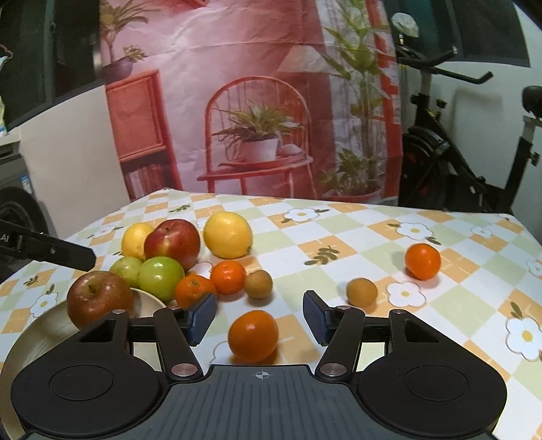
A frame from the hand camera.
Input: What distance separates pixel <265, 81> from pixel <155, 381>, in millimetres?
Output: 971 millimetres.
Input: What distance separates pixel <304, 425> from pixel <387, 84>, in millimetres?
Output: 1279 millimetres.
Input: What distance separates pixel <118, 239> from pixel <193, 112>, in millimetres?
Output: 587 millimetres.
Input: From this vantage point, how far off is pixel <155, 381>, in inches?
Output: 1.9 inches.
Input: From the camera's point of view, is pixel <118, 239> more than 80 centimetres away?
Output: No.
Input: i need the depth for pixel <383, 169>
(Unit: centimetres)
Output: 108.6 centimetres.
